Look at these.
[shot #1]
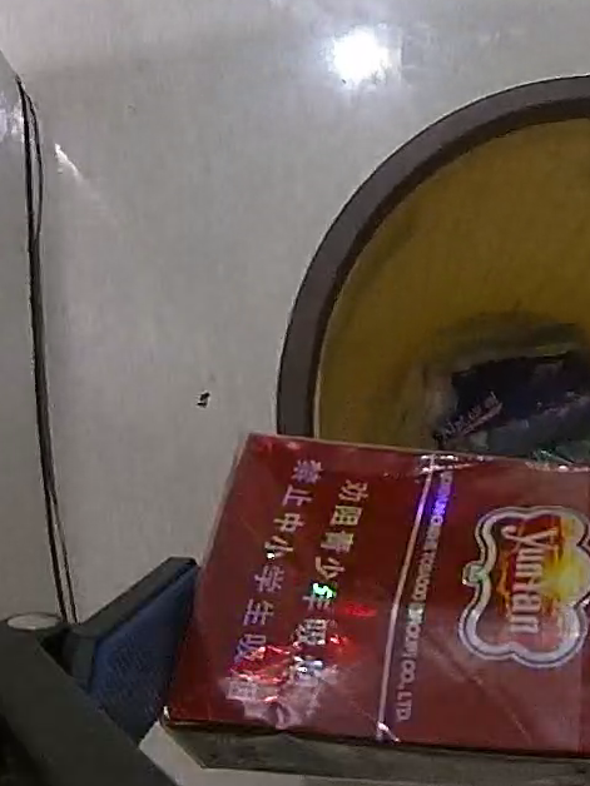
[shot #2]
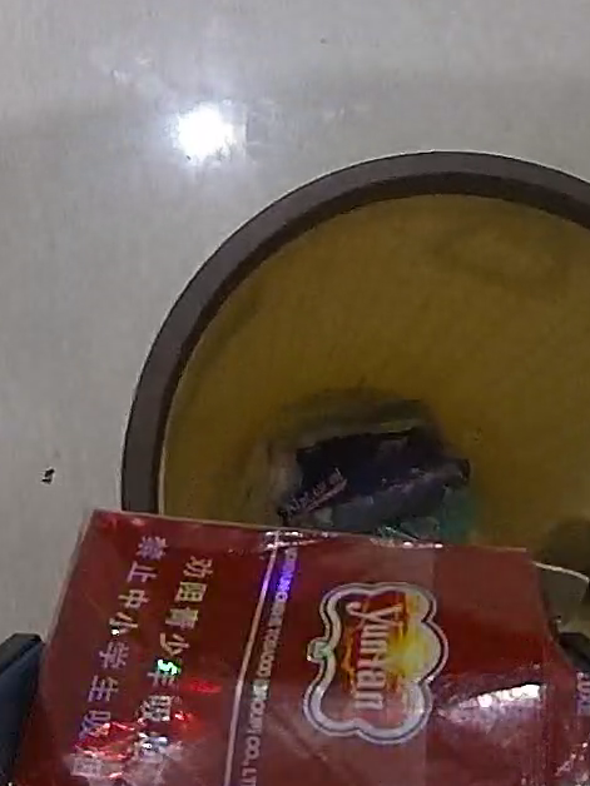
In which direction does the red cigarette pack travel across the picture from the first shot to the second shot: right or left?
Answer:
left
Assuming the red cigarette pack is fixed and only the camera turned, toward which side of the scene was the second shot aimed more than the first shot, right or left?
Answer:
right
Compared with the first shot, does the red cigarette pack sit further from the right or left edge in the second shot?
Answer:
right
